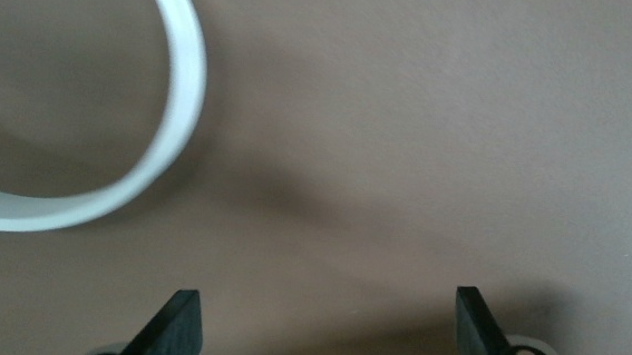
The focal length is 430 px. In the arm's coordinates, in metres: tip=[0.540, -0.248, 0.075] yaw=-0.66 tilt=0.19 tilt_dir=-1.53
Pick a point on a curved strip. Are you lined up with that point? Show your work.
Curved strip: pixel (187, 85)
Going straight down, the gripper lands at: (322, 214)
Gap right in the picture ≈ -0.060 m
Gap up in the picture ≈ 0.076 m
Picture right, in the arm's axes = (cos(yaw), sin(yaw)) = (cos(-0.66), sin(-0.66)) = (0.790, -0.613)
Picture up, in the arm's axes = (-sin(yaw), cos(yaw)) = (0.613, 0.790)
Move = gap right × picture right + gap up × picture up = -0.060 × (0.790, -0.613) + 0.076 × (0.613, 0.790) = (-0.001, 0.097) m
Target = tip + move = (0.540, -0.248) + (-0.001, 0.097) = (0.539, -0.151) m
Length of the move = √((-0.001)² + 0.097²) = 0.097 m
Lined up (within 0.02 m)? 0.097 ≥ 0.02, so no
